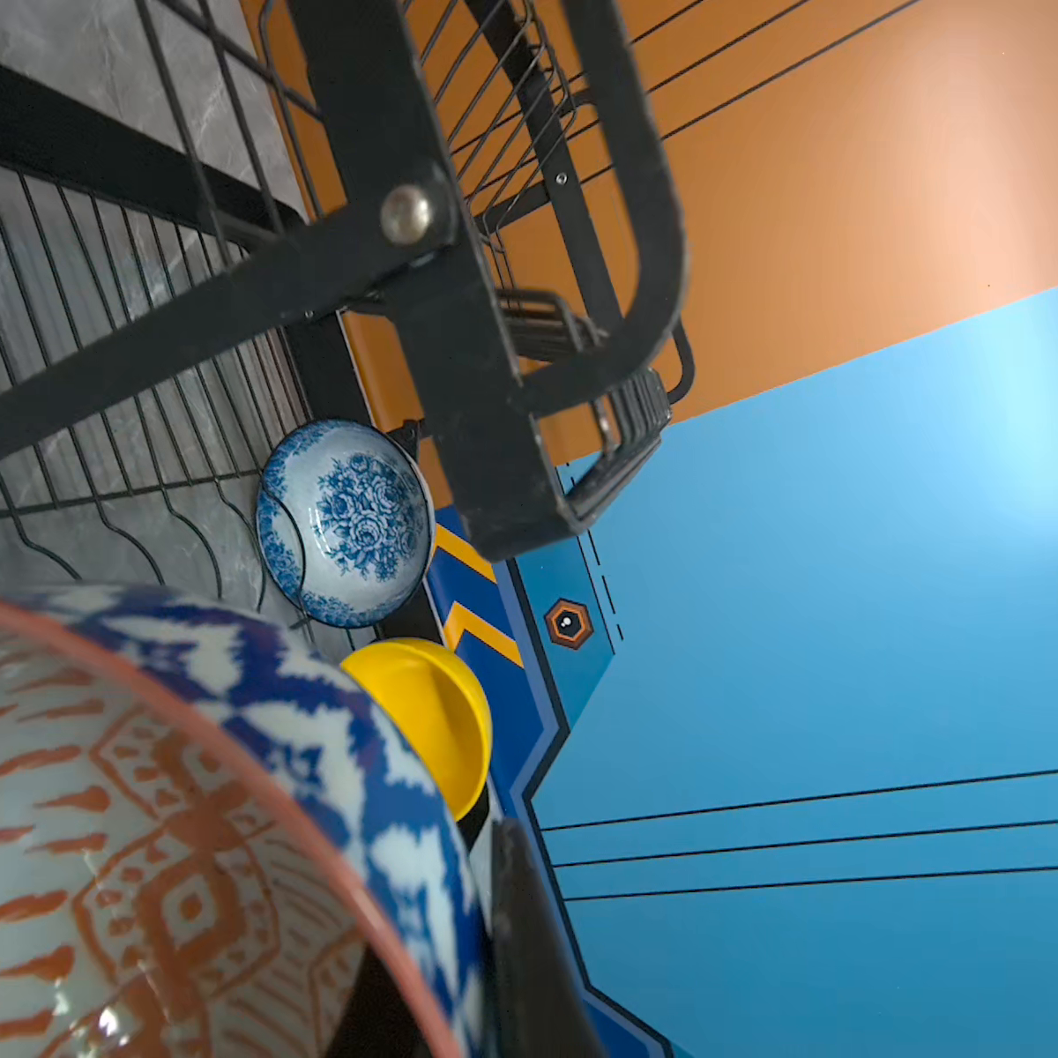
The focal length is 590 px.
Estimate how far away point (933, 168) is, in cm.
41.5
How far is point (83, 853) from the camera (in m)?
0.10
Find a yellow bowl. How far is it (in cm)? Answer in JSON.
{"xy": [413, 674], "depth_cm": 38.1}
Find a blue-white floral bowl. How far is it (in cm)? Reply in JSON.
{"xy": [342, 497], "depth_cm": 39.7}
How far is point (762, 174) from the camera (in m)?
0.45
